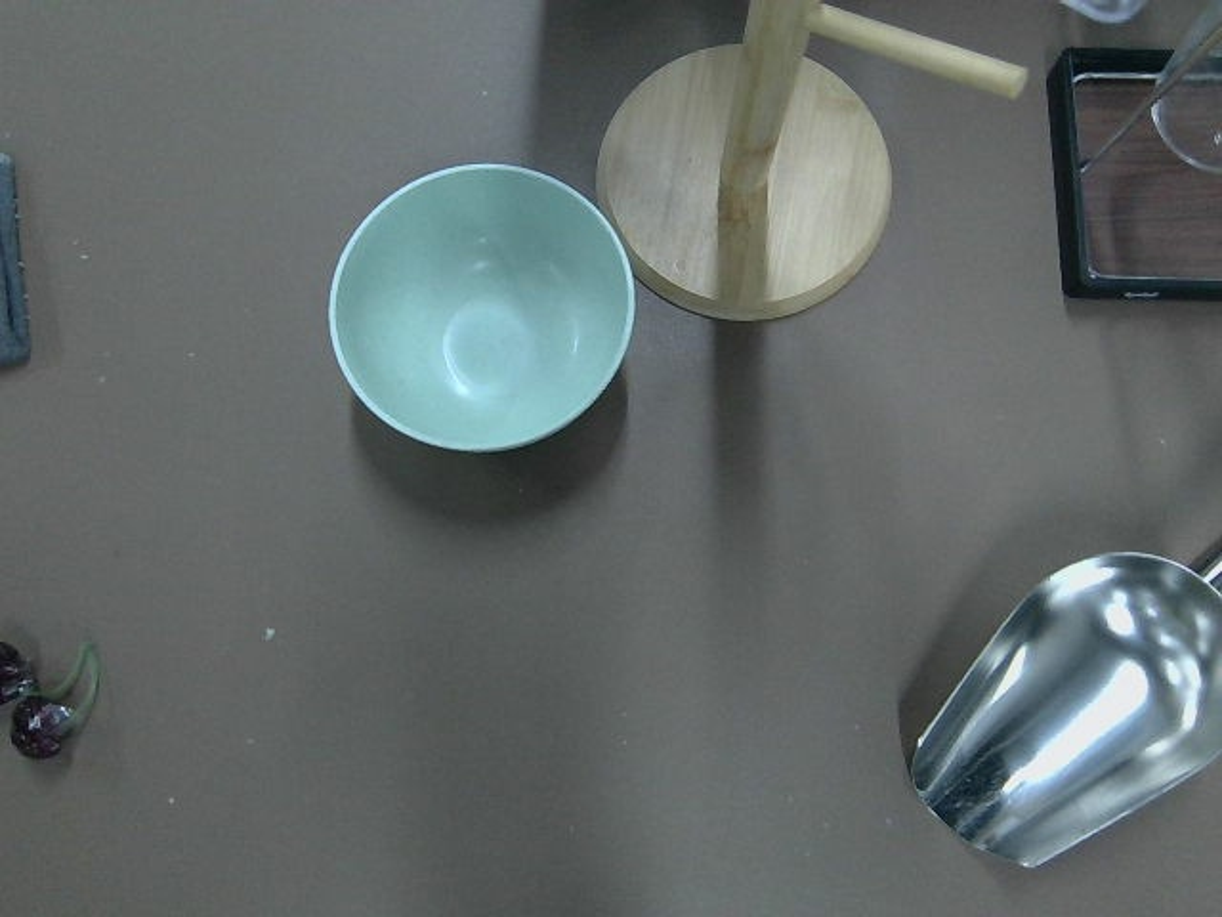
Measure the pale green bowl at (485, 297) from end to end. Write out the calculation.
Physical size ≈ 13.3 cm
Opposite edges: (331, 307), (632, 307)
Size in pixels = 632 − 331 = 301 px
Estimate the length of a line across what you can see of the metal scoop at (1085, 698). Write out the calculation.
Physical size ≈ 9.5 cm
Opposite edges: (1025, 601), (1148, 799)
Size in pixels = √((1148 − 1025)² + (799 − 601)²) = 233 px
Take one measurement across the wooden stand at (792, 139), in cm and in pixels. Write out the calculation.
Physical size ≈ 13.3 cm
Opposite edges: (698, 54), (885, 222)
Size in pixels = √((885 − 698)² + (222 − 54)²) = 251 px
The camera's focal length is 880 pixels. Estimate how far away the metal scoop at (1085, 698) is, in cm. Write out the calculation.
Distance = focal length × physical size ÷ size in pixels = 880 × 9.5 ÷ 233 = 35.9 cm
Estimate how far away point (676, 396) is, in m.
0.436
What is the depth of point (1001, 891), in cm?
38.6
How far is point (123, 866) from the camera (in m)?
0.394
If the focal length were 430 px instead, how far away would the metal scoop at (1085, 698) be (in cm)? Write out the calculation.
Distance = focal length × physical size ÷ size in pixels = 430 × 9.5 ÷ 233 = 17.5 cm
